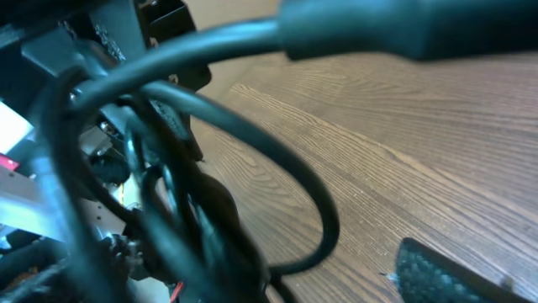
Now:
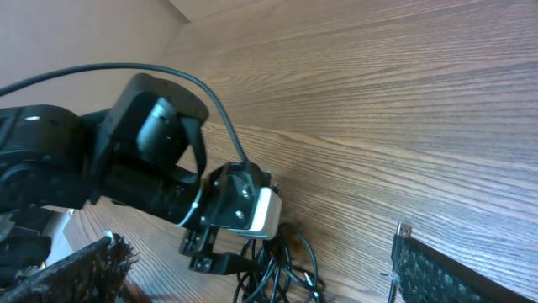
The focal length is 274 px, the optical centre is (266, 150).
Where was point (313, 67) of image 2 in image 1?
[447, 92]
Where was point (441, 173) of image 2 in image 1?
out of view
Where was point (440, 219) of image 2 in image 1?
out of view
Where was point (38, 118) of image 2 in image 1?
moved
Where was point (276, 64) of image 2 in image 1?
[402, 77]
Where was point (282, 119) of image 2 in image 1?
[394, 136]
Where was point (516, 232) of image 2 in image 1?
out of view
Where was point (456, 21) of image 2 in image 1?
out of view
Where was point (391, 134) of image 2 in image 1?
[533, 194]
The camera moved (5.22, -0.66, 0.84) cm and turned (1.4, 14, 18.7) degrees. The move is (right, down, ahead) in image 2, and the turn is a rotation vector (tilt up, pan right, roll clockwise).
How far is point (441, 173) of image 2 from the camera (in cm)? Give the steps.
Same point in image 1: out of view, so can't triangulate
Estimated depth ≈ 28.7 cm
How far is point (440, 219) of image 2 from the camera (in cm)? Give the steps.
Same point in image 1: out of view, so can't triangulate
Estimated depth ≈ 27.0 cm
